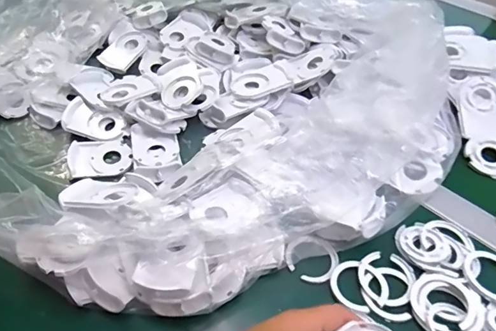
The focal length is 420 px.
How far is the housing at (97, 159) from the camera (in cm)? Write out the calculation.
Opposite edges: (67, 160), (131, 157)
Actual size ≈ 8.3 cm
Apparent size = √((131 - 67)² + (160 - 157)²) = 64 px
Depth = focal length · actual size / apparent size = 420 · 8.3 / 64 = 54.5 cm
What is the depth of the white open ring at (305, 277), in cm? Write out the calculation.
Opposite edges: (285, 259), (338, 259)
Actual size ≈ 5.4 cm
Apparent size = 338 - 285 = 53 px
Depth = focal length · actual size / apparent size = 420 · 5.4 / 53 = 42.8 cm
